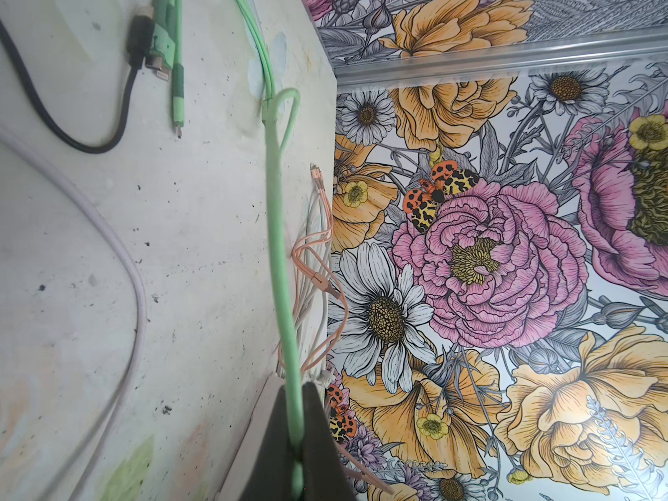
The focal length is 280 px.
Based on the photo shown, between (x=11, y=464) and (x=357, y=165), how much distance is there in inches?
25.88

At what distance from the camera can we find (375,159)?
0.662 meters

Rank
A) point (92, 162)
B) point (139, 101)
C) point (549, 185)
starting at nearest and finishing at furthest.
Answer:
1. point (92, 162)
2. point (139, 101)
3. point (549, 185)

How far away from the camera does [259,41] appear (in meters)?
0.247

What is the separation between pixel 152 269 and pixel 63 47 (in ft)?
0.328

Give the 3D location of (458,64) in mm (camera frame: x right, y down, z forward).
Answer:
(243, -349, 589)

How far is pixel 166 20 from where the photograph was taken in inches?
5.49

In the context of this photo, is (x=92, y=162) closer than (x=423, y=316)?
Yes

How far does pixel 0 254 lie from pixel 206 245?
0.114 meters

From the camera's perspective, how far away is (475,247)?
0.645 metres

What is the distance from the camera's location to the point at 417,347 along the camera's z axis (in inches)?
27.37

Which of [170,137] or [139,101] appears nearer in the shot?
[139,101]

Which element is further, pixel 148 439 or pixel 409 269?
pixel 409 269

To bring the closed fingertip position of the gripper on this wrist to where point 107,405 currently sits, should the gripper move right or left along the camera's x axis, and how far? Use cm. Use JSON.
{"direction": "left", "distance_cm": 9.9}

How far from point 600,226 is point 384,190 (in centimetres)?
39.9

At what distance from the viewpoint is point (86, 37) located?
10.4cm

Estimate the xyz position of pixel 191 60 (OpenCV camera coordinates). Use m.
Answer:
(-0.091, -0.113, 0.165)

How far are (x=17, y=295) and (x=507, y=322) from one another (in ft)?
2.452

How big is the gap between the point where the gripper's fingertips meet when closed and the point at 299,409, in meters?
0.017

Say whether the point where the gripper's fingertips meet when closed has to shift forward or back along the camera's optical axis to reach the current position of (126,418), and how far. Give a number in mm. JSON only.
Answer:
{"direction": "forward", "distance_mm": 45}

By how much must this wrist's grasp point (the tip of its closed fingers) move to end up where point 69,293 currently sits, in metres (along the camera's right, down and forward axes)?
(-0.099, -0.031, 0.012)

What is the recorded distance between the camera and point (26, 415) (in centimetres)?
9.4

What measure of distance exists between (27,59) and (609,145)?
2.609 ft

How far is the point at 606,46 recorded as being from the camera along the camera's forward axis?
1.800ft

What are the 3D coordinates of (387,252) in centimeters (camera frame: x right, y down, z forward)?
(11.9, 0.3, 68.1)

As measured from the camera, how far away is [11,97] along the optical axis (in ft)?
0.268

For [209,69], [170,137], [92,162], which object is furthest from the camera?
[209,69]
